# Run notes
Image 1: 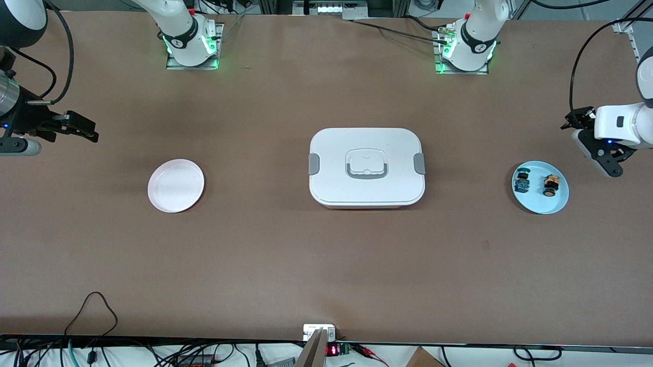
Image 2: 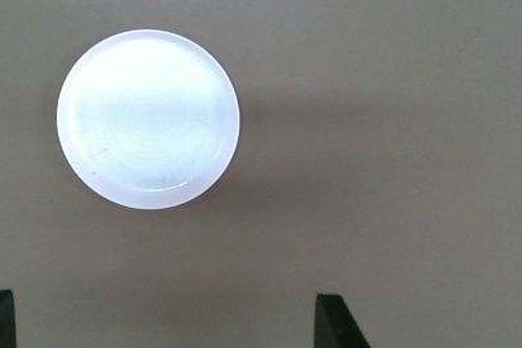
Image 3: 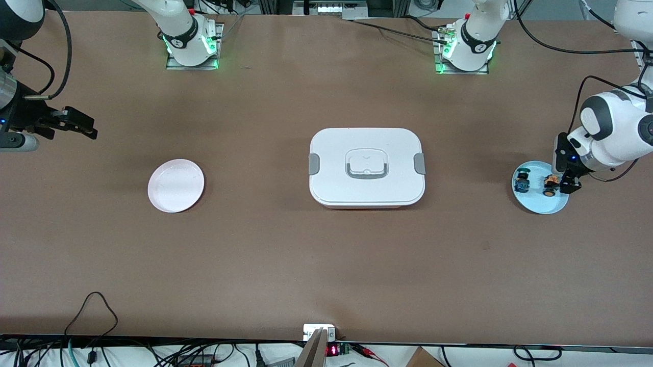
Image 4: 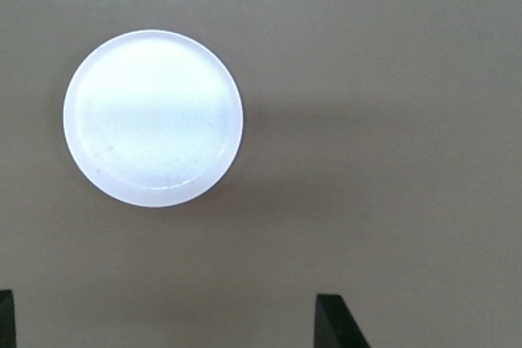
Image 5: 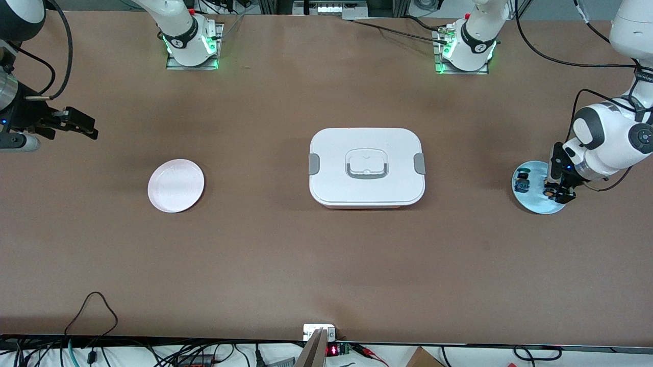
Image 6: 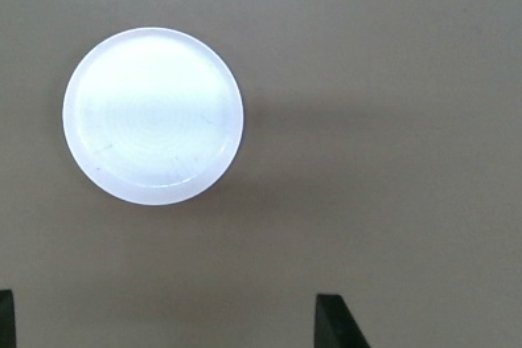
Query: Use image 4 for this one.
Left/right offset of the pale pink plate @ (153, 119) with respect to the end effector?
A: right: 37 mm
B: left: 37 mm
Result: B
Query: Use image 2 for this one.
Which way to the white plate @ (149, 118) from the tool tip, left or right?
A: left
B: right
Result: A
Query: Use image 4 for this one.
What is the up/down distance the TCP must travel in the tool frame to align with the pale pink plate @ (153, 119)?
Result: up: 16 mm
